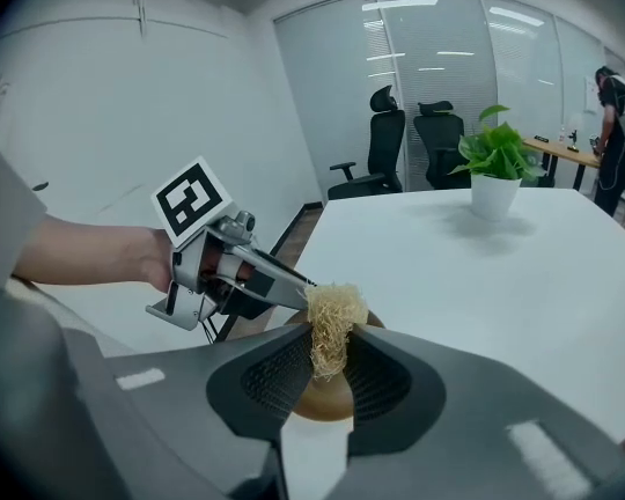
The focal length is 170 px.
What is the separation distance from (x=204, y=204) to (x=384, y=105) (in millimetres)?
1393

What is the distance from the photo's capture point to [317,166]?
77.88 inches

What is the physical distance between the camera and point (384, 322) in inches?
7.75

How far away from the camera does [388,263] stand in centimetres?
26.8

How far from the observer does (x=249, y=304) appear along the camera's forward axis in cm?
20.1

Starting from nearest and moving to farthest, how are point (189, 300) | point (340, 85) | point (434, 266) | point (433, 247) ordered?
point (189, 300) < point (434, 266) < point (433, 247) < point (340, 85)

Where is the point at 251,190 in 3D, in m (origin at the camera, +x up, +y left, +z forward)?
(0.507, 0.532, 1.443)

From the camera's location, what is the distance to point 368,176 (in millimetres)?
1029

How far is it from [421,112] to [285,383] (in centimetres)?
186.3

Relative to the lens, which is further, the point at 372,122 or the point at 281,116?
the point at 281,116

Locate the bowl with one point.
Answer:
(326,401)

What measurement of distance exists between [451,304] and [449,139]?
165.9 cm

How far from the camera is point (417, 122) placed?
3.674 feet

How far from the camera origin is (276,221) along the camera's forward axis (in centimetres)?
176.4

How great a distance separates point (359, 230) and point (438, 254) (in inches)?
6.48

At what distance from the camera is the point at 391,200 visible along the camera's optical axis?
425mm

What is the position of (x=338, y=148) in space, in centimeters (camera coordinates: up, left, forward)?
(113.5, -27.2, 176.4)

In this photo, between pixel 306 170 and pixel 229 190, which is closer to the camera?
pixel 229 190
